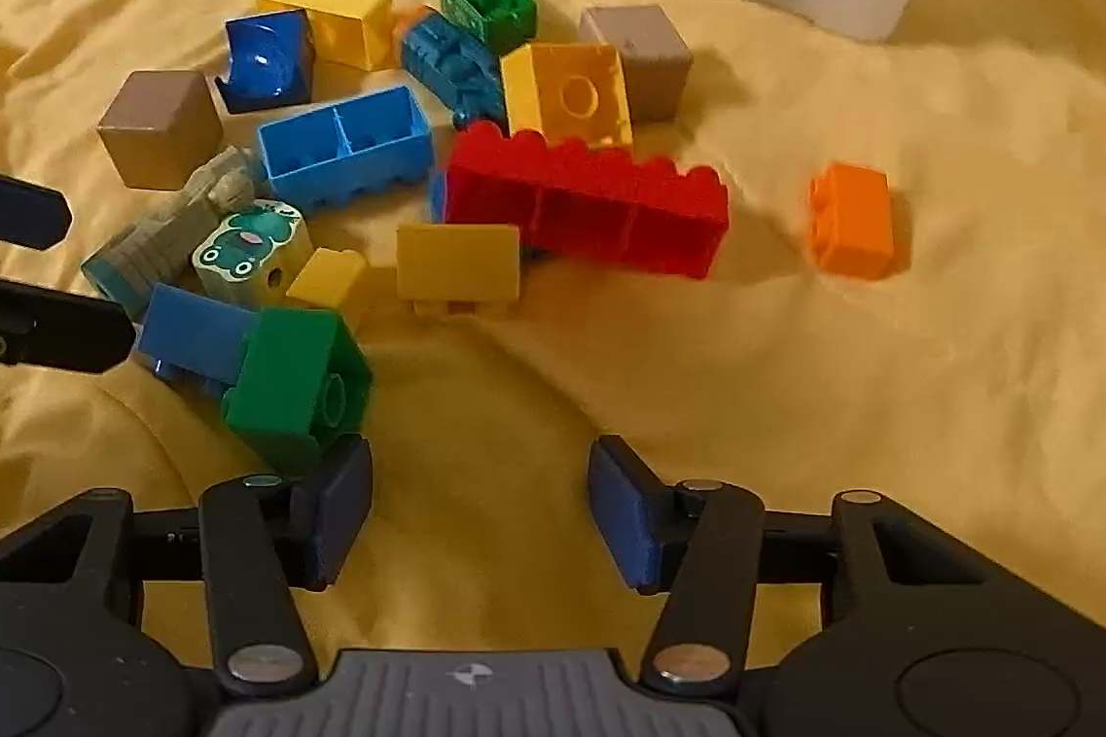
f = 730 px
(1) Does the blue block at [338, 153] fit in 0.05 metres of space side to side?
Solution: yep
(2) For this image, determine the depth of the blue block at [338, 153].
Solution: approx. 0.213 metres
(3) How far away from the viewer does the orange block at [851, 201] sit?
Solution: approx. 0.196 metres
(4) Estimate the distance that separates the green brick at [300, 394] and the yellow cloth at [1014, 385].
Solution: approx. 0.196 metres
(5) Guess how far the green brick at [300, 394] is from the lens.
Solution: approx. 0.152 metres
(6) How far does the camera sit from the yellow cloth?
Solution: approx. 0.173 metres
